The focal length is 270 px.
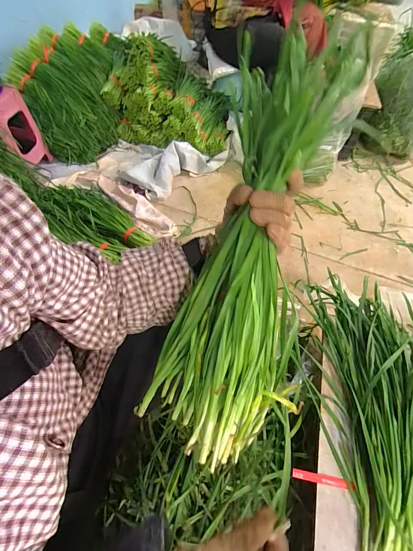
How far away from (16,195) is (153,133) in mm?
1386

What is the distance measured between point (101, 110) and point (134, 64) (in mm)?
262

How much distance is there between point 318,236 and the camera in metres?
1.19

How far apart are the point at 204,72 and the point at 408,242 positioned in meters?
1.88

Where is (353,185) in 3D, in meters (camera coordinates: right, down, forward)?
(0.777, -0.477, 1.450)

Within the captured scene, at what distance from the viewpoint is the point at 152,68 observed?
1.32 metres

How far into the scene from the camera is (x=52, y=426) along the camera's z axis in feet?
0.90

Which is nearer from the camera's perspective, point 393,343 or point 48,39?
point 393,343

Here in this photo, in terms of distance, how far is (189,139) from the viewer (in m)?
1.39

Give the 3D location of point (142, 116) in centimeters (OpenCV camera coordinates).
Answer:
(-32.5, -80.7, 139.7)

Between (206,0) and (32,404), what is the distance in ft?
6.71

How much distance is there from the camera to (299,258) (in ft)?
3.72

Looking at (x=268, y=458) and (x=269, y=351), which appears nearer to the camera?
(x=269, y=351)

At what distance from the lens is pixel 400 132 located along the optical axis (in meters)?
1.52

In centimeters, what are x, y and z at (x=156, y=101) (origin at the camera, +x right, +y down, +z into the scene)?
(-24.8, -86.3, 135.9)

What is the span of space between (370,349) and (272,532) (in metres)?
0.36

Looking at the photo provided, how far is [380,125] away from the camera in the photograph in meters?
1.54

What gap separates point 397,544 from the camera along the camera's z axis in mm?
386

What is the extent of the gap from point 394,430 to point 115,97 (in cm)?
164.9

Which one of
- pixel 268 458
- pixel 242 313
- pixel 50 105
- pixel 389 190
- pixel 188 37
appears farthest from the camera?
pixel 188 37

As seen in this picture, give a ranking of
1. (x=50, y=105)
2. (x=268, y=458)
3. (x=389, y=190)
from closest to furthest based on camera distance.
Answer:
1. (x=268, y=458)
2. (x=50, y=105)
3. (x=389, y=190)

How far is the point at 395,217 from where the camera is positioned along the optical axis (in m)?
1.32

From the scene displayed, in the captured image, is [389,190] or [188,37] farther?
[188,37]
